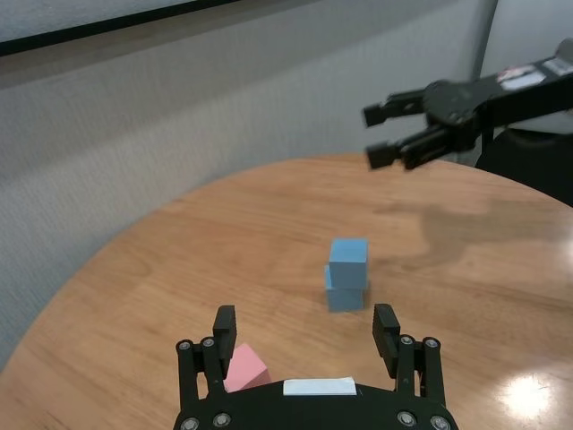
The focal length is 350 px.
Width-wise, the blue block near x=349, y=253 comes in at 3.0 centimeters.
The straight-line distance between the pink block near x=247, y=372 and the blue block near x=349, y=253 is 12.0 centimeters.
The real-world length of the blue block near x=349, y=253 comes to approximately 4.2 centimeters.
